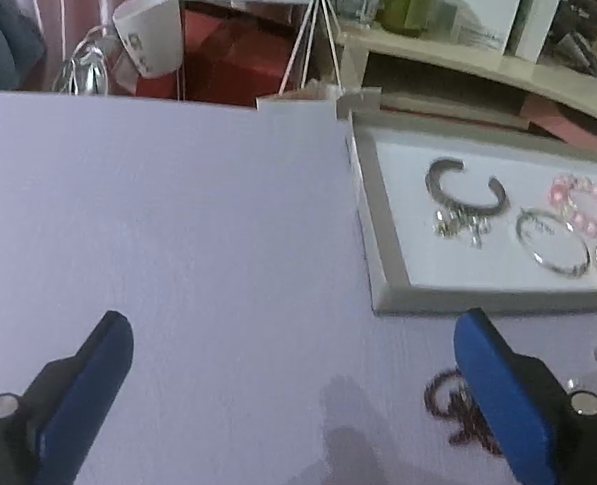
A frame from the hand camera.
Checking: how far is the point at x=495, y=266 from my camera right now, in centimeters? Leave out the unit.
27.0

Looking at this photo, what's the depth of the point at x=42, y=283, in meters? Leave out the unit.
0.217

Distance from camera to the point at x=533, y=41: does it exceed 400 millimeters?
yes

